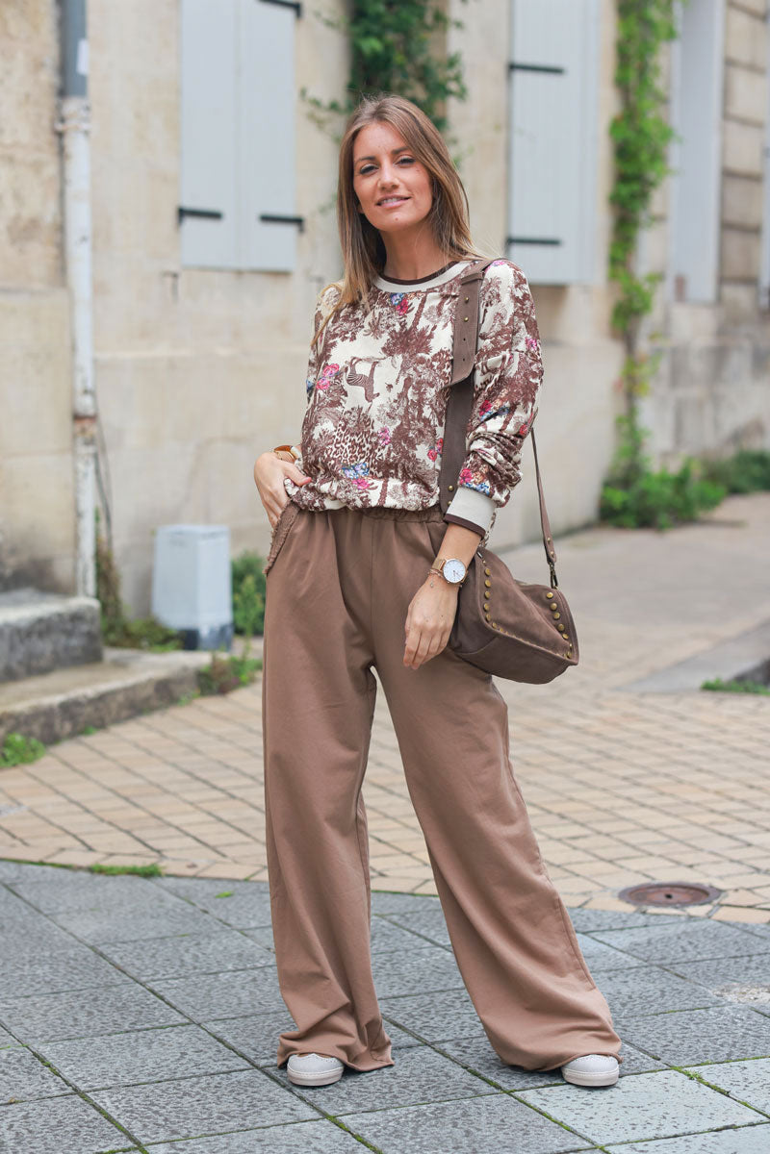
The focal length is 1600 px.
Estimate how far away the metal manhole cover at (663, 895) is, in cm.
418.8
